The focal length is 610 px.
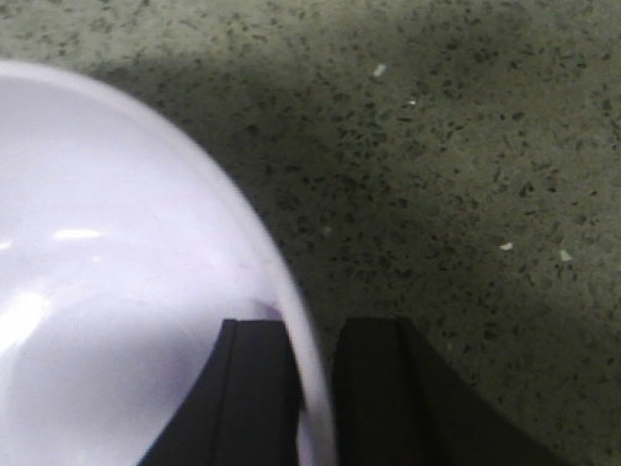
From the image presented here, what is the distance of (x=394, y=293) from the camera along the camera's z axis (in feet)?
0.499

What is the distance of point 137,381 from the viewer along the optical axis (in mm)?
157

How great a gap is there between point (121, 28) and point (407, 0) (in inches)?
2.93

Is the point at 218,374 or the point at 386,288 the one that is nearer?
the point at 218,374

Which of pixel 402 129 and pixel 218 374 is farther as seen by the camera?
pixel 402 129

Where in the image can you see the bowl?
(83, 295)

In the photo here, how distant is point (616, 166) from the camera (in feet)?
0.493

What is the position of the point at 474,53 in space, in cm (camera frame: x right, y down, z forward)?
(4.1, -4.6, 15.3)

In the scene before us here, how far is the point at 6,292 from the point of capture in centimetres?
15.6

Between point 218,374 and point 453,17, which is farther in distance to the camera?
point 453,17

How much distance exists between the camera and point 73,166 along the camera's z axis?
13.6cm

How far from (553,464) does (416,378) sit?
24mm

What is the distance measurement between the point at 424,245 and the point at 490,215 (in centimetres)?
1.8

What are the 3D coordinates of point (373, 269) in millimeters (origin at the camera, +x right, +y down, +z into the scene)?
(16, 9, 152)

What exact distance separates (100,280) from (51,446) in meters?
0.043

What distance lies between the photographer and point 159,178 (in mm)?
131

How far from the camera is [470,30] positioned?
15.3cm

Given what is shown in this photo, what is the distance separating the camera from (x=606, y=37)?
0.151 metres
